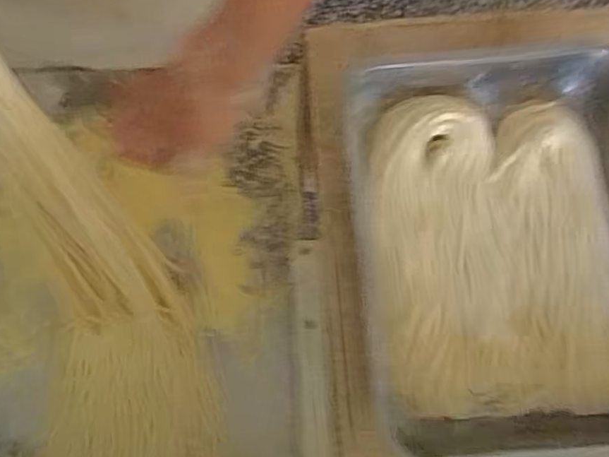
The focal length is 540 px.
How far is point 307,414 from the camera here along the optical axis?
21.58 inches

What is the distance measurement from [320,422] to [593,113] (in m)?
0.432

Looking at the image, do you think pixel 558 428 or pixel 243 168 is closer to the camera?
pixel 558 428

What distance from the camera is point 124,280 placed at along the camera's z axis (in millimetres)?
591

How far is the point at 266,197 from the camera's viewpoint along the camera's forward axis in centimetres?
63.0

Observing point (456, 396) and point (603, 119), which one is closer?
point (456, 396)

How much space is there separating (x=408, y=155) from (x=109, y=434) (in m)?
0.440

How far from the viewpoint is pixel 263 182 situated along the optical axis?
0.630m

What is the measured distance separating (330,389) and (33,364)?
12.73 inches

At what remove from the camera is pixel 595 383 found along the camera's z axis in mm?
547

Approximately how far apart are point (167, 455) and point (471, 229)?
39.8cm

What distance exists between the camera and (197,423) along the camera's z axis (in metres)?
0.581

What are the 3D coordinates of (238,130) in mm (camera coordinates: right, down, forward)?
(-77, -113, 629)

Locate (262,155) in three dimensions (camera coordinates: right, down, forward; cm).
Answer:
(-5.1, -8.4, 63.1)

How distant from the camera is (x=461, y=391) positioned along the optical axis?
1.789 ft

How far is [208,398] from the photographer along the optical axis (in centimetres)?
59.0

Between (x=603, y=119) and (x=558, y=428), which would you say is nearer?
(x=558, y=428)

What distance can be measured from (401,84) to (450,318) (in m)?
0.246

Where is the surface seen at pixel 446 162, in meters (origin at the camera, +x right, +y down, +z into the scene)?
(0.142, -0.067, 0.584)

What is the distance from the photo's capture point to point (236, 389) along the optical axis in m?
0.597

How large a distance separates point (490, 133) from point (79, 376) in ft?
1.680
